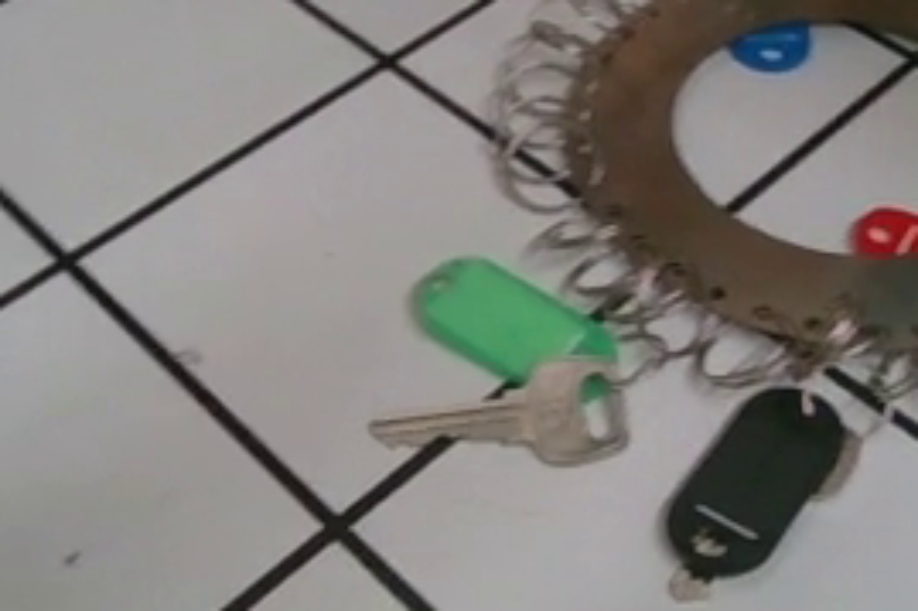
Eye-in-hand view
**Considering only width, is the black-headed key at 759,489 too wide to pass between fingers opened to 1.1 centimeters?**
yes

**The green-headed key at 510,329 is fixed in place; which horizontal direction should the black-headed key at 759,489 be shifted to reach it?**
left

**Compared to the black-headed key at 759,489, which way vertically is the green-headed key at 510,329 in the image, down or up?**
up

